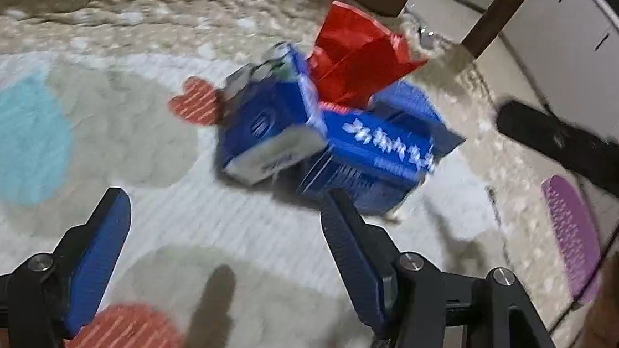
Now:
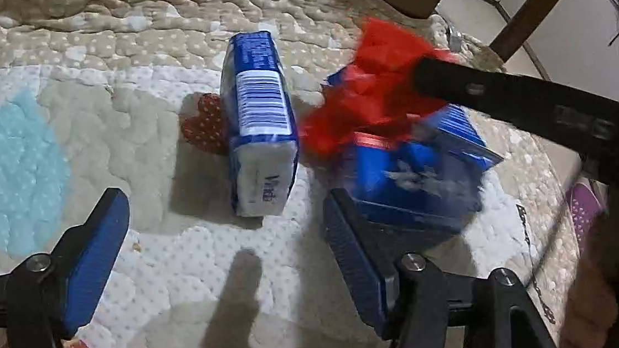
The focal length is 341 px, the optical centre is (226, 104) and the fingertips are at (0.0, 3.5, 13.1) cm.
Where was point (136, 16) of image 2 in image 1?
[132, 12]
